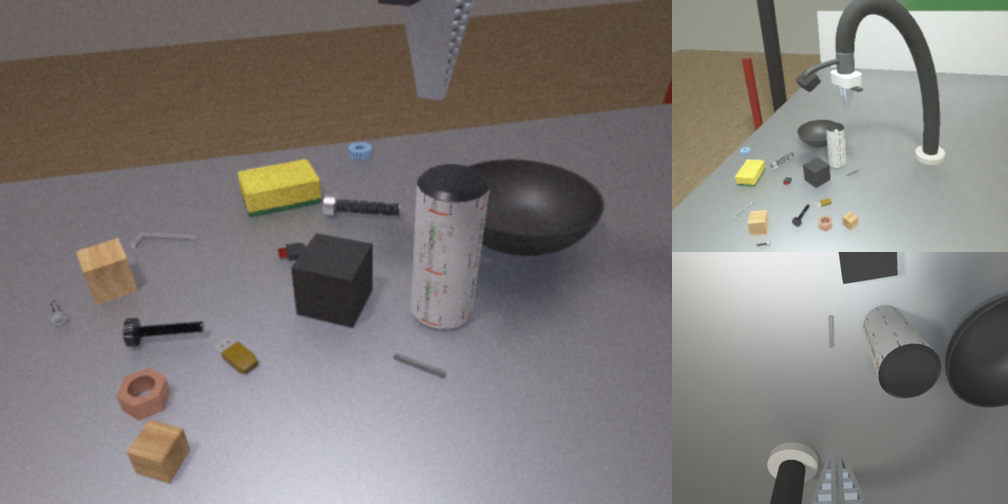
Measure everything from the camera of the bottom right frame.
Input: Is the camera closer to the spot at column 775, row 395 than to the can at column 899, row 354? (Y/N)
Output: N
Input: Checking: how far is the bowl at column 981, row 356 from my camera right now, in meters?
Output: Approximately 0.333 m.
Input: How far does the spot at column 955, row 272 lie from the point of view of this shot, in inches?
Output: Maybe 11.0 in.
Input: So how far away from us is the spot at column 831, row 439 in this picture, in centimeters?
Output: 41.5 cm or so.
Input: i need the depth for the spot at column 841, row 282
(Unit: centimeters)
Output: I'd estimate 28.4 cm.
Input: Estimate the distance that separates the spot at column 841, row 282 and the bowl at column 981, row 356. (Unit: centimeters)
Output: Around 22.0 cm.
